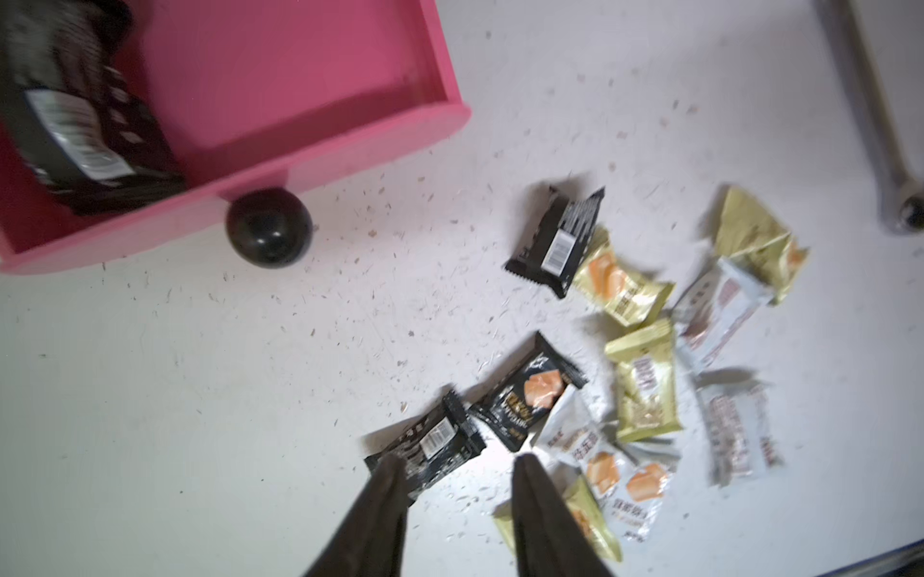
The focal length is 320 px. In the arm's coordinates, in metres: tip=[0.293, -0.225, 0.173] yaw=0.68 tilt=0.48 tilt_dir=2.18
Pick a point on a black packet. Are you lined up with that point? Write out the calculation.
Black packet: pixel (515, 405)
Spot straight below the gripper: (453, 357)
Gap right in the image ~ 0.046 m
Gap up in the image ~ -0.031 m
Image right, in the arm's axes = (cos(yaw), sin(yaw)) = (cos(0.68), sin(0.68)) = (0.778, 0.629)
Image up, in the arm's axes = (-sin(yaw), cos(yaw)) = (-0.629, 0.778)
Move = gap right * image right + gap up * image up = 0.046 * (0.778, 0.629) + (-0.031) * (-0.629, 0.778) = (0.055, 0.005) m
Target = tip + move = (0.293, -0.225) + (0.055, 0.005) = (0.348, -0.220) m
Distance to move = sqrt(0.055**2 + 0.005**2) = 0.055 m
Lined up (within 0.02 m)? 0.055 >= 0.02, so no
